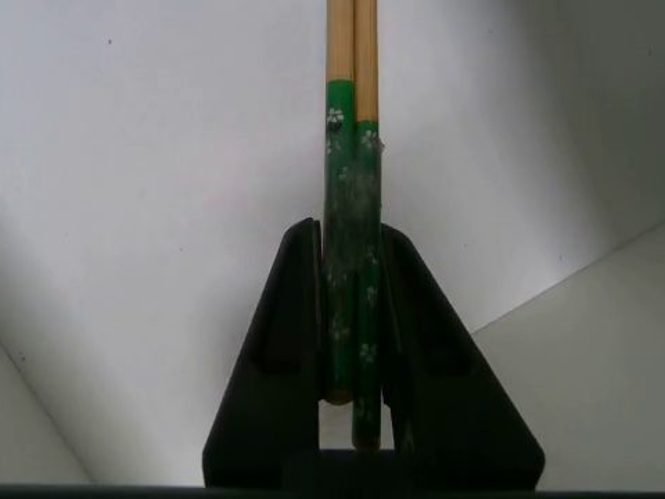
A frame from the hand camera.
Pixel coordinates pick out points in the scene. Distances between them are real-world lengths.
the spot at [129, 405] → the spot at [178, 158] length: 4.7 inches
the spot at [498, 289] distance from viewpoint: 8.6 inches
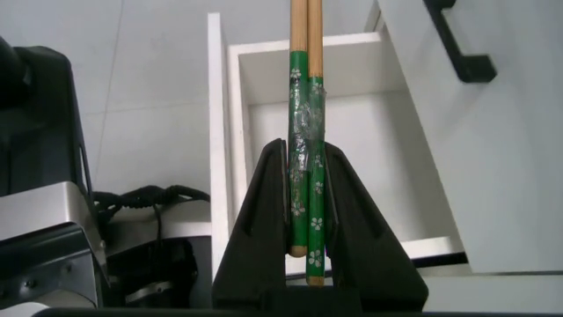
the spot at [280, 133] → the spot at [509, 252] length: 15.1 inches
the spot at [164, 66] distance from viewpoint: 44.6 inches
